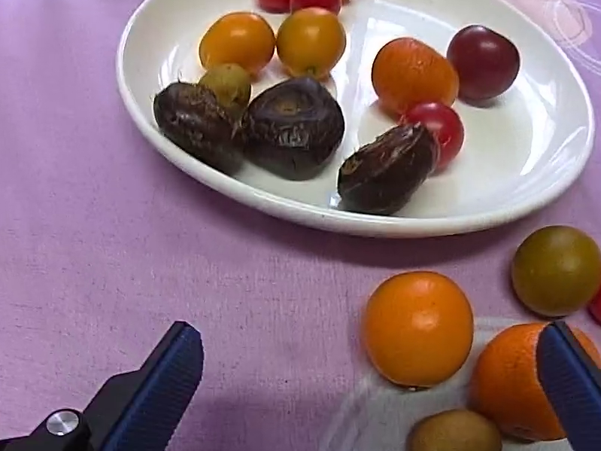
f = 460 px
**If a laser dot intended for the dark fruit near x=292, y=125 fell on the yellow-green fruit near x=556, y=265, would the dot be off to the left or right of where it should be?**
right

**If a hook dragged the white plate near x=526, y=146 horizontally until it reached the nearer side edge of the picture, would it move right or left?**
right

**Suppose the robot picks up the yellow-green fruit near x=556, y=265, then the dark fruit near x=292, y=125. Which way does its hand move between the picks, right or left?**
left

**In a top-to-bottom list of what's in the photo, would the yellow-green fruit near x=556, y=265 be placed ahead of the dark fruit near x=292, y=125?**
no

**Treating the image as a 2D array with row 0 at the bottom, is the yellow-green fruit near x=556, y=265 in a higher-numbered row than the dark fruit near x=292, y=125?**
no

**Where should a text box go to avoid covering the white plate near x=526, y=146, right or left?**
left

